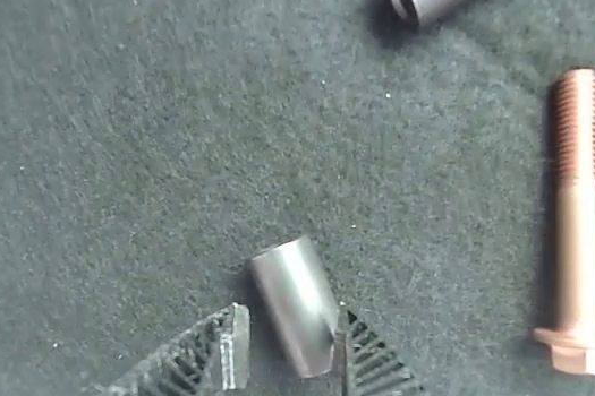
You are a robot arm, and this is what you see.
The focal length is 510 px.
- What is the real-world size of the grey sleeve at its longest?
1: 6cm
2: 4cm
3: 8cm
4: 13cm
- 2
- Between the copper bolt @ [579, 217] and the black cloth @ [74, 149], how far is it?
1: 9cm
2: 16cm
3: 27cm
4: 47cm
- 2
- width of the grey sleeve? In centimeters, please. No need to be exact.
- 2cm
